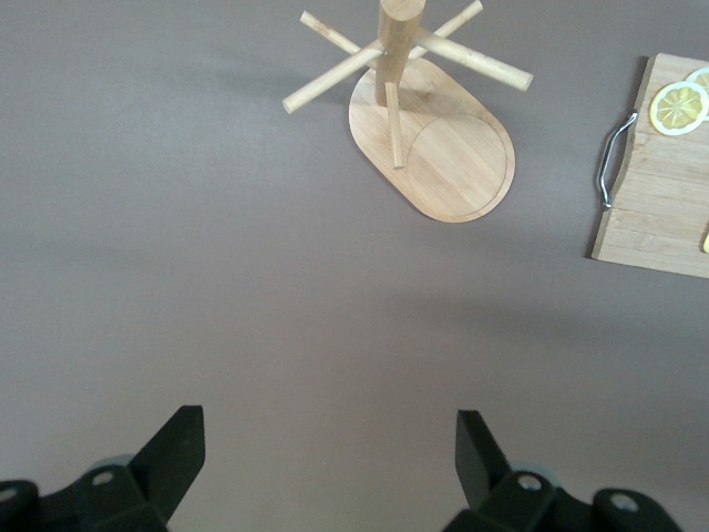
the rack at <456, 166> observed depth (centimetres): 52.0
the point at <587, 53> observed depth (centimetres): 49.8
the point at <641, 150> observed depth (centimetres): 50.1
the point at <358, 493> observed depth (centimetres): 62.6
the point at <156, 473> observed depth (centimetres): 11.6
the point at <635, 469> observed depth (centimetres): 60.7
